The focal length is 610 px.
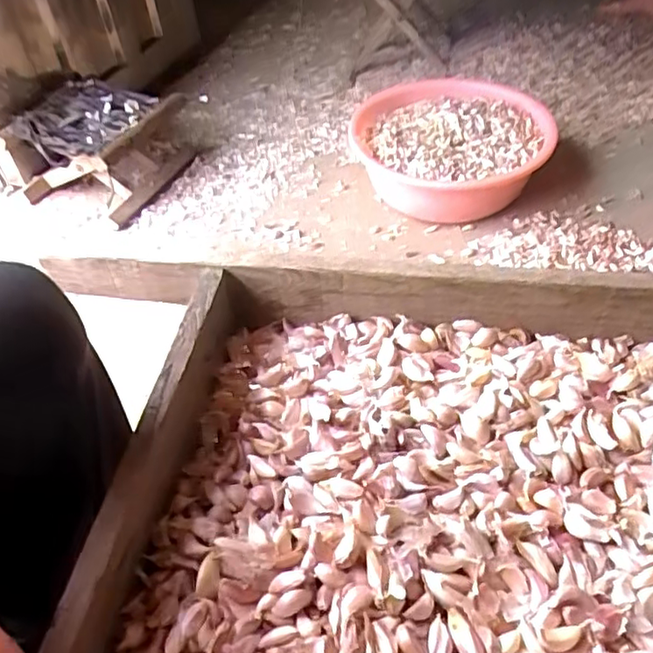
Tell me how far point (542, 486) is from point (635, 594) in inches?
3.01

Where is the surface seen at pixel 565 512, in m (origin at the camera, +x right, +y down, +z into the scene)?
(0.147, 0.114, 0.377)

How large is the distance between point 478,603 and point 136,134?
1.023 metres

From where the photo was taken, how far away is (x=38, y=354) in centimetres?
38.6

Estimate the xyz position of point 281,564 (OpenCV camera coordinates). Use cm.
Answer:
(-2.6, 13.9, 35.8)

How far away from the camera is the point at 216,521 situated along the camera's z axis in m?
0.387

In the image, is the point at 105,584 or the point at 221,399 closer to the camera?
the point at 105,584

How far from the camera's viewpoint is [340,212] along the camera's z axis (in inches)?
44.28

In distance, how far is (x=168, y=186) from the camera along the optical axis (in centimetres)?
118.0

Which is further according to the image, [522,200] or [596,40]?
[596,40]

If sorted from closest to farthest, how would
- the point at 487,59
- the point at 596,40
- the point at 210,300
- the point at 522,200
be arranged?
the point at 210,300 < the point at 522,200 < the point at 487,59 < the point at 596,40

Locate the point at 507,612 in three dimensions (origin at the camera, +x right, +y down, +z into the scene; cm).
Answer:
(10.1, 16.0, 34.3)

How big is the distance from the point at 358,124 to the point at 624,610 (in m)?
0.952

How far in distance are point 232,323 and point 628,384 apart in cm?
30.9

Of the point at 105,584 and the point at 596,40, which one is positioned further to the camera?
the point at 596,40

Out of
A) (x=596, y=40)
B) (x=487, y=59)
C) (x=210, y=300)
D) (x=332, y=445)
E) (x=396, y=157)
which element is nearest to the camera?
(x=332, y=445)

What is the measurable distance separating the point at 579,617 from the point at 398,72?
4.297 ft

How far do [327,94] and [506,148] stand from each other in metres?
0.462

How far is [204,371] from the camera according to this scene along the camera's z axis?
18.35 inches

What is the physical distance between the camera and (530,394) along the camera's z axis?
43.3cm

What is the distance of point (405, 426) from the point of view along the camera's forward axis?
1.371ft

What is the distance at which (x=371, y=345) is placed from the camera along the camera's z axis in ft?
1.585

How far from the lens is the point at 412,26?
5.056 feet
